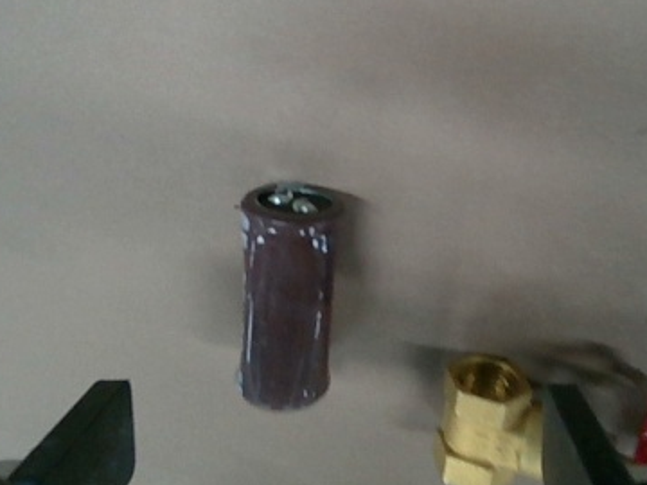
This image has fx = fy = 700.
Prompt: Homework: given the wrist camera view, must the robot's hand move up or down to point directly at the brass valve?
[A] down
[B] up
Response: A

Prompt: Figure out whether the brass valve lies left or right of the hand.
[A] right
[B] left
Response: A

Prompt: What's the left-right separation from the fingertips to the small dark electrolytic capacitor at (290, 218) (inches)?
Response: Left: 0.6in.

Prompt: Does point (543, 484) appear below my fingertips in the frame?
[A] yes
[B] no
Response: A

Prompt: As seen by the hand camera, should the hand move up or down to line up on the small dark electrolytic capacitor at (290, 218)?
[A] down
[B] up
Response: B

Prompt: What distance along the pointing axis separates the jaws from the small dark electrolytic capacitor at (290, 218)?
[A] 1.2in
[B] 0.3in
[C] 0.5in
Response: A

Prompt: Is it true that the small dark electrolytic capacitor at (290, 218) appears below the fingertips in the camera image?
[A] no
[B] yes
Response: A

